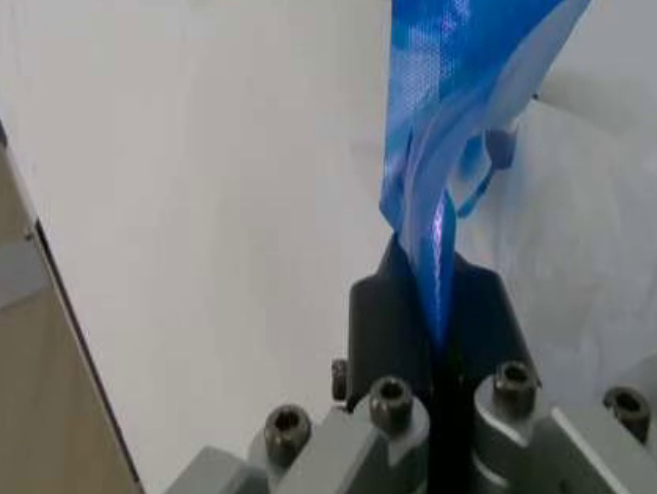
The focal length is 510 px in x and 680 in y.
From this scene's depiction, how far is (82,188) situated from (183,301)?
0.818 ft

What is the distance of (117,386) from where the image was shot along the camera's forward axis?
2.823 ft

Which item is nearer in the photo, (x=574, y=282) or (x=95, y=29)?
(x=574, y=282)

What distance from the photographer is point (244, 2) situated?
0.489 m

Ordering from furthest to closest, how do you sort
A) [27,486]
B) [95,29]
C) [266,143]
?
[27,486], [95,29], [266,143]

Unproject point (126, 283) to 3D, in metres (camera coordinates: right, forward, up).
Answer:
(-0.294, 0.761, -0.041)

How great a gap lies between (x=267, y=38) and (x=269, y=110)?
5.0 centimetres

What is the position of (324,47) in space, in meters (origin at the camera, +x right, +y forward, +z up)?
(-0.003, 0.437, 0.126)

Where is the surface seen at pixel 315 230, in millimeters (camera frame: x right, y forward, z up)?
(-12, 487, 11)

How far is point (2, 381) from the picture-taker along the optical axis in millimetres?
1959

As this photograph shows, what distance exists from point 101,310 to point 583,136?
0.757 metres

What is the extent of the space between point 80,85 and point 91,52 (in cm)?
5.6

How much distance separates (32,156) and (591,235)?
2.937 ft

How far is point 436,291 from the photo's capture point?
11.5 cm

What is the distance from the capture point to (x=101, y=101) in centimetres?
69.9

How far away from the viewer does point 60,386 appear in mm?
2065

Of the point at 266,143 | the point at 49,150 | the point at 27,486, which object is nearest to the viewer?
the point at 266,143

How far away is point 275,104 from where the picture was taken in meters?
0.488

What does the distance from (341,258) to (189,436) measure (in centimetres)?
38.7

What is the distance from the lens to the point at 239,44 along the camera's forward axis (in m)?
0.504

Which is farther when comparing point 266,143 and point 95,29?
point 95,29

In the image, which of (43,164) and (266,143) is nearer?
(266,143)

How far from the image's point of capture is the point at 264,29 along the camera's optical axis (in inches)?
18.81
